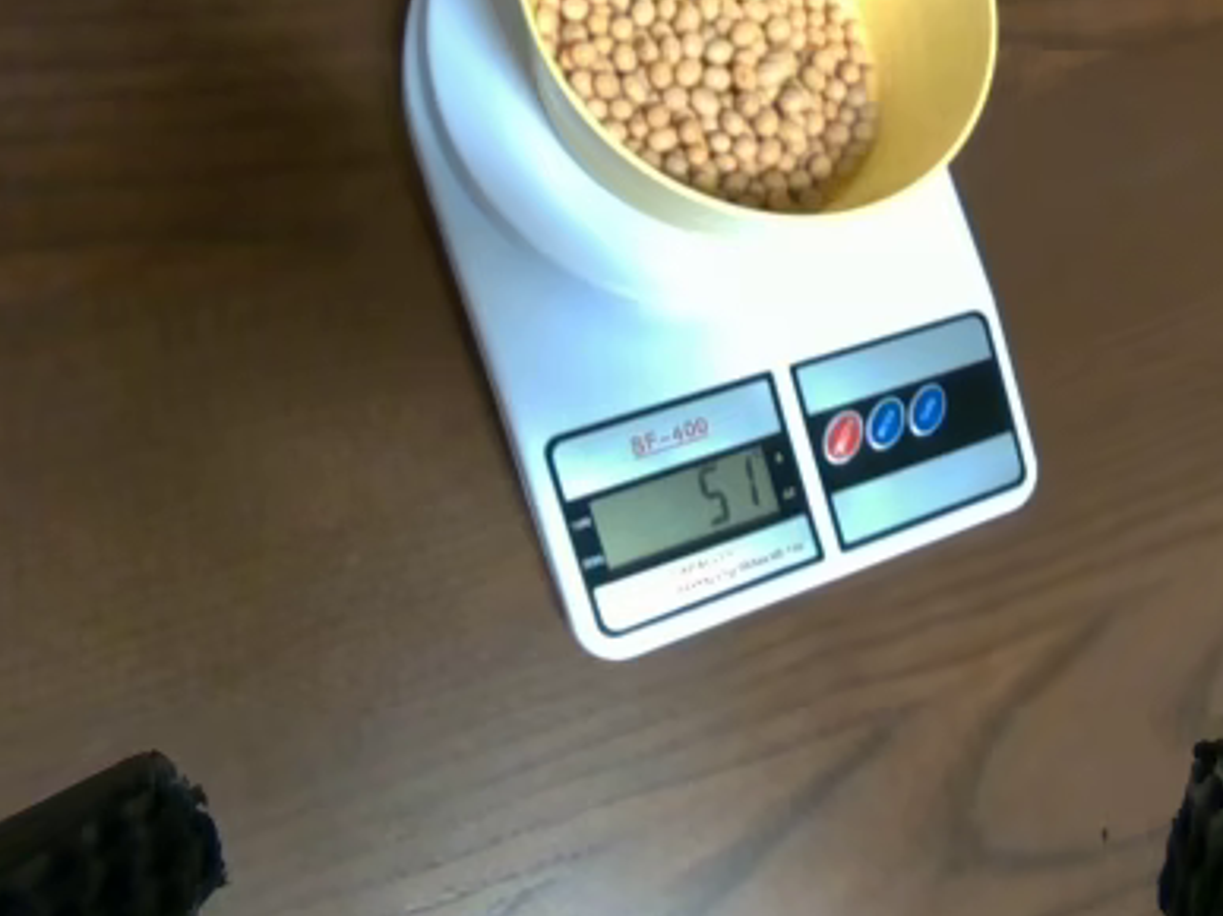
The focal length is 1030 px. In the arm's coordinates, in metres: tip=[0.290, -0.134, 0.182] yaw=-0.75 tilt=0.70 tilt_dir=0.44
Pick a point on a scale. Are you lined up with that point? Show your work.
Scale: pixel (756, 386)
Where the gripper would land if lowered straight down: (482, 719)
Error right in the picture: about 0.068 m
Error up in the picture: about 0.091 m
Picture right, in the arm's axes = (cos(yaw), sin(yaw)) = (cos(-0.75), sin(-0.75)) = (0.732, -0.682)
Picture up, in the arm's axes = (-sin(yaw), cos(yaw)) = (0.682, 0.732)
Move = error right * picture right + error up * picture up = 0.068 * (0.732, -0.682) + 0.091 * (0.682, 0.732) = (0.112, 0.020) m
New position = tip + move = (0.290, -0.134) + (0.112, 0.020) = (0.402, -0.114) m
Length of the move = sqrt(0.112^2 + 0.020^2) = 0.114 m
Lined up (within 0.02 m)? 0.114 >= 0.02, so no
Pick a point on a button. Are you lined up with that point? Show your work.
Button: pixel (930, 402)
Where the gripper would land if lowered straight down: (482, 719)
Error right in the picture: about 0.124 m
Error up in the picture: about 0.092 m
Picture right, in the arm's axes = (cos(yaw), sin(yaw)) = (cos(-0.75), sin(-0.75)) = (0.732, -0.682)
Picture up, in the arm's axes = (-sin(yaw), cos(yaw)) = (0.682, 0.732)
Move = error right * picture right + error up * picture up = 0.124 * (0.732, -0.682) + 0.092 * (0.682, 0.732) = (0.154, -0.017) m
New position = tip + move = (0.290, -0.134) + (0.154, -0.017) = (0.444, -0.151) m
Length of the move = sqrt(0.154^2 + (-0.017)^2) = 0.155 m
Lined up (within 0.02 m)? 0.155 >= 0.02, so no
